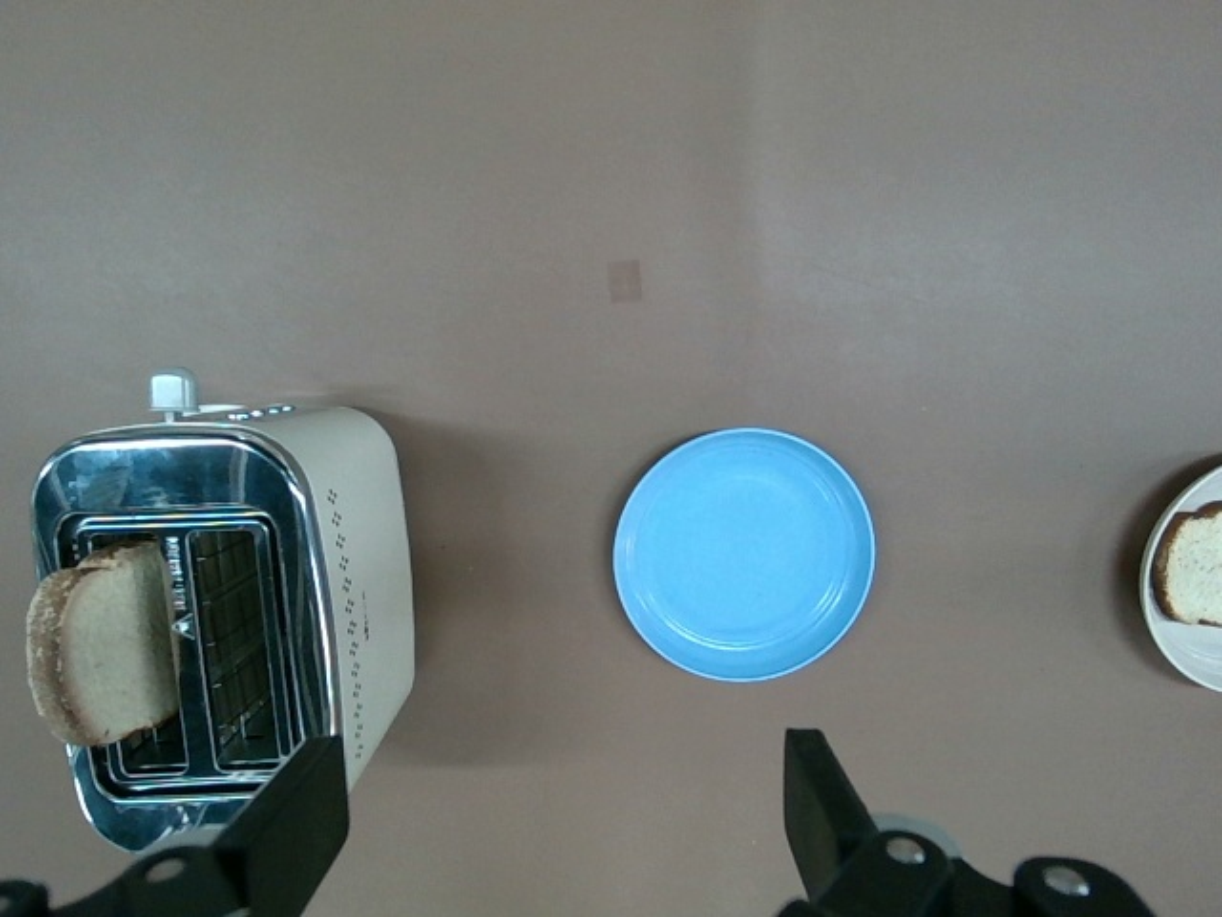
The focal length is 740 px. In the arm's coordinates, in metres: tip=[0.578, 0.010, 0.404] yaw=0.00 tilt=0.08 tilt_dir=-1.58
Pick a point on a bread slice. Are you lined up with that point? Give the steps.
Bread slice: pixel (96, 640)
Spot straight below the gripper: (604, 458)
Error right in the picture ≈ -0.254 m
Error up in the picture ≈ -0.055 m
Picture right, in the arm's axes = (cos(yaw), sin(yaw)) = (cos(0.00), sin(0.00)) = (1.000, 0.000)
Picture up, in the arm's axes = (-sin(yaw), cos(yaw)) = (0.000, 1.000)
Move = error right × picture right + error up × picture up = -0.254 × (1.000, 0.000) + (-0.055) × (0.000, 1.000) = (-0.254, -0.055) m
Goal = tip + move = (0.578, 0.010) + (-0.254, -0.055) = (0.324, -0.045) m
Length of the move = √((-0.254)² + (-0.055)²) = 0.260 m
Lined up (within 0.02 m)? 0.260 ≥ 0.02, so no
